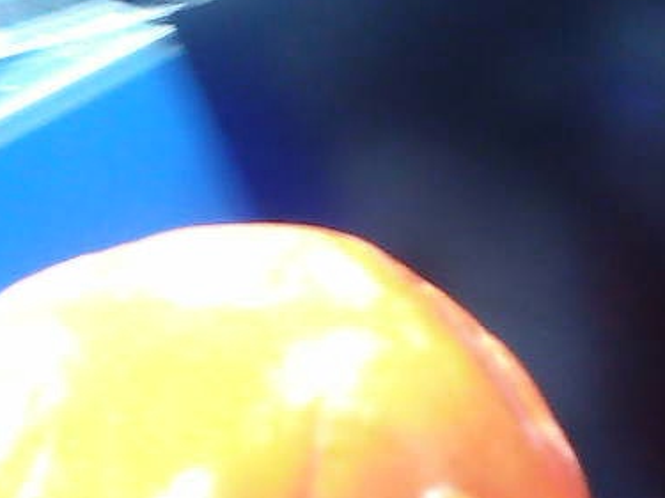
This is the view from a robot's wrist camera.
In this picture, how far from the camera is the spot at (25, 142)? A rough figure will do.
24 in
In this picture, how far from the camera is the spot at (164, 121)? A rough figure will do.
27 in
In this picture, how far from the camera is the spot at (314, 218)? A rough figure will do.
17 in
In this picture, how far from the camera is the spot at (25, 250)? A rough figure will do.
24 in
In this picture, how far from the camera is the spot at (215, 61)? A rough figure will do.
15 in
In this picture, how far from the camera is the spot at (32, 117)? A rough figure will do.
24 in
